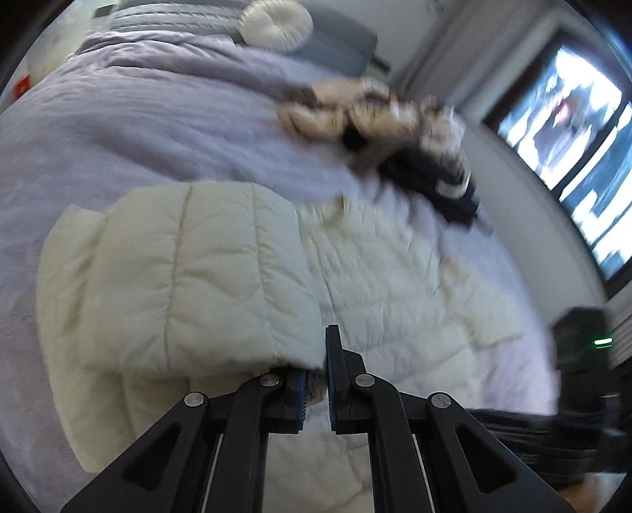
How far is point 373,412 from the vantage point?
6.5cm

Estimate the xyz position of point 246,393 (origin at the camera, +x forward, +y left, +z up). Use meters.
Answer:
(0.070, 0.023, -0.041)

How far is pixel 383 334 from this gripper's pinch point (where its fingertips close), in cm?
13.2

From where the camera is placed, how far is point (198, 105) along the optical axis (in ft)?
1.356

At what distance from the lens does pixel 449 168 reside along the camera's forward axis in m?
0.547

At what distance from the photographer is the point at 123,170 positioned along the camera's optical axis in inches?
8.91

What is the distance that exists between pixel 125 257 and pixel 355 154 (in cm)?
54.4

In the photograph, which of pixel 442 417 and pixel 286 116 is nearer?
pixel 442 417

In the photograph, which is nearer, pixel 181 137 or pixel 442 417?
pixel 442 417

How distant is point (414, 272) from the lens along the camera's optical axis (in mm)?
316

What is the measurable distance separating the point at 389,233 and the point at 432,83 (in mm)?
1695

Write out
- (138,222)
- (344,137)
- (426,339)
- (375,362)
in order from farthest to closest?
(344,137) > (426,339) > (375,362) > (138,222)

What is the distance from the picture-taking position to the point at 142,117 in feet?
0.916

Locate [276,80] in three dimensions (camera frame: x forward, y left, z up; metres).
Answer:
(0.552, 0.121, 0.552)

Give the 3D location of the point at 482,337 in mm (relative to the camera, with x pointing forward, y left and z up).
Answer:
(309, -257, -109)

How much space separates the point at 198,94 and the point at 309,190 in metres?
0.441

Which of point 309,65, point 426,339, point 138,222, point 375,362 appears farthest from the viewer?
point 309,65

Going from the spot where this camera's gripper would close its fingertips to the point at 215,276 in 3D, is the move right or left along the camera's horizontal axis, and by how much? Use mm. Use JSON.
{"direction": "left", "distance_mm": 43}

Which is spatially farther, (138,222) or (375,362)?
(375,362)

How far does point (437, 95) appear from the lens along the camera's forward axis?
1197mm

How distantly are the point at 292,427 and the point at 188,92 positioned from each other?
70.8cm

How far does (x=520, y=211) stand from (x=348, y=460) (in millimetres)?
1326

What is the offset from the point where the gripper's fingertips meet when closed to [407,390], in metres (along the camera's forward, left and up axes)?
(0.078, -0.089, -0.086)

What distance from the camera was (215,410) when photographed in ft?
0.208

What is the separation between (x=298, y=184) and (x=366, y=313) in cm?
23.0

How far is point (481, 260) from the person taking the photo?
1.781ft

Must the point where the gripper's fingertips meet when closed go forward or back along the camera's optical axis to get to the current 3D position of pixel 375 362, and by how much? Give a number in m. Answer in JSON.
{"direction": "forward", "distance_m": 0.085}
